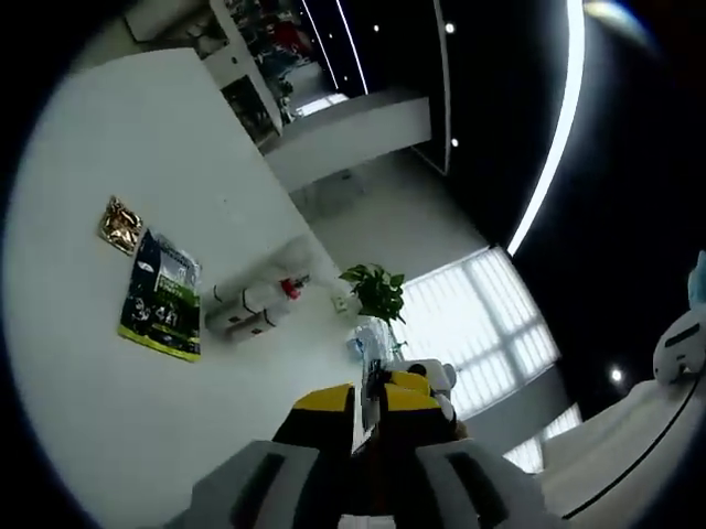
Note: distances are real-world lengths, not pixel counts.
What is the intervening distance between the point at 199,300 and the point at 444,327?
8.108 ft

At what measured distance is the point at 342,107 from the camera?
2.331 meters

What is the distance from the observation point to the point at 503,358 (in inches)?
83.75

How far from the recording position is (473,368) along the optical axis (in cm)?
216.5

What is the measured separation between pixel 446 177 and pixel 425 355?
2641 millimetres

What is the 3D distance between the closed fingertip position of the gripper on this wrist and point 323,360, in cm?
59.2

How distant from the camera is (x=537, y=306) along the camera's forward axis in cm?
224.9

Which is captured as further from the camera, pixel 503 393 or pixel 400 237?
pixel 400 237

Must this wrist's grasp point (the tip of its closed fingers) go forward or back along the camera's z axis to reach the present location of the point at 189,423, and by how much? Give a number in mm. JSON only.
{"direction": "forward", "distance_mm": 36}

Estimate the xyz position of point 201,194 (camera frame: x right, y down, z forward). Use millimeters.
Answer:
(-319, -167, 354)

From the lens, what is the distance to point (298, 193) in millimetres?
3589

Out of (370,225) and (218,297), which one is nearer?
(218,297)

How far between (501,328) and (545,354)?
705 millimetres

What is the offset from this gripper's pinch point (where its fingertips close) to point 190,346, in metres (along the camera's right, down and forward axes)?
(-0.207, 0.031, 0.092)

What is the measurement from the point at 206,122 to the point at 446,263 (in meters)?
2.690

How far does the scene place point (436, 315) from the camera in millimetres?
2486

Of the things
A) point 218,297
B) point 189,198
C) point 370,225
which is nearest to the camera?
point 218,297

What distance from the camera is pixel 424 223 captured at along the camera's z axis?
2.976 m

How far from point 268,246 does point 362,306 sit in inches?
24.45

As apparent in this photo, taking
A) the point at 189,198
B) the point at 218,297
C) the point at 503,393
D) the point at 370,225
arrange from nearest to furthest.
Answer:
1. the point at 218,297
2. the point at 189,198
3. the point at 503,393
4. the point at 370,225

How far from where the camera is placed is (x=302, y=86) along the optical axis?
4108 millimetres

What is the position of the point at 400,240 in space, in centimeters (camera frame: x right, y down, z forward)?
(47.6, -49.3, 292.3)

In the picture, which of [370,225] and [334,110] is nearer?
[334,110]

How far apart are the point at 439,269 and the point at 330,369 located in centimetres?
226.2

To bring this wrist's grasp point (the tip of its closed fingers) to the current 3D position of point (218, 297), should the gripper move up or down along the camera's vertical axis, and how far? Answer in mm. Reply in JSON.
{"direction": "up", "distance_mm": 27}

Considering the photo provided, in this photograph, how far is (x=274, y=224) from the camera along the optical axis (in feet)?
2.433

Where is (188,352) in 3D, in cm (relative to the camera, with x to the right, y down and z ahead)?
(-20.9, 8.7, 21.0)
